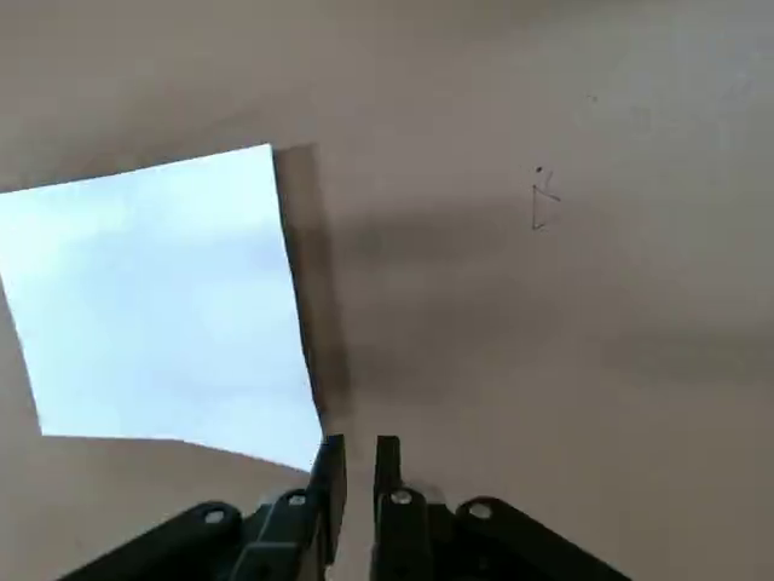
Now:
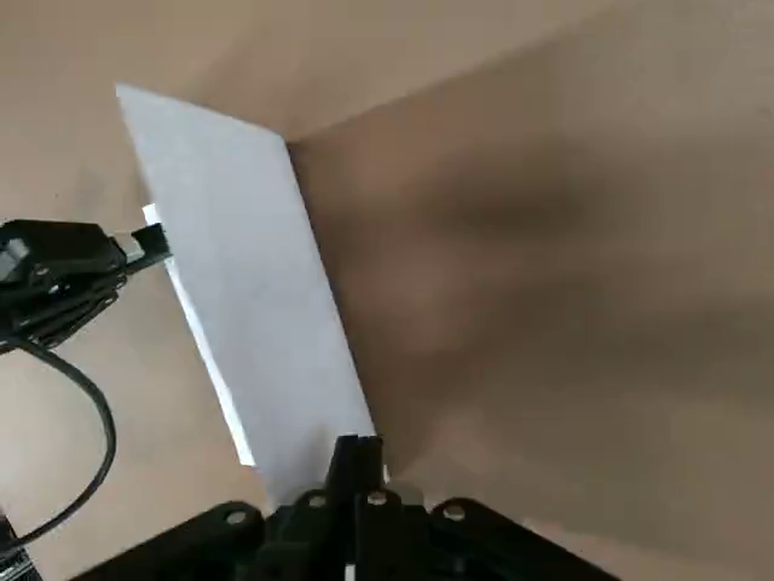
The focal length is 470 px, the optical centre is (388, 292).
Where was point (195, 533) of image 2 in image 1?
on the gripper
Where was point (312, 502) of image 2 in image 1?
on the gripper
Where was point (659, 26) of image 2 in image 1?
[324, 168]
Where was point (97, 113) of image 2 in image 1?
out of view
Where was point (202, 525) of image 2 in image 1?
on the gripper
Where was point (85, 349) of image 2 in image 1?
out of view
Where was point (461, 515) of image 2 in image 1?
on the gripper
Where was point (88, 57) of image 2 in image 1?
out of view
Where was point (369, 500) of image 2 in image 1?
on the gripper
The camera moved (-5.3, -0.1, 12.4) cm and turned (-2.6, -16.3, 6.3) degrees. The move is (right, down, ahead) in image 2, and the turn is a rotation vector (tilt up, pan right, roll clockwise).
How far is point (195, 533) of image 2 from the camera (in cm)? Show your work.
Match in image 1: it moves with the camera, so can't triangulate
Depth ≈ 9.7 cm
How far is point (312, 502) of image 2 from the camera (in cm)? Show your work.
Match in image 1: it moves with the camera, so can't triangulate
Depth ≈ 10.6 cm
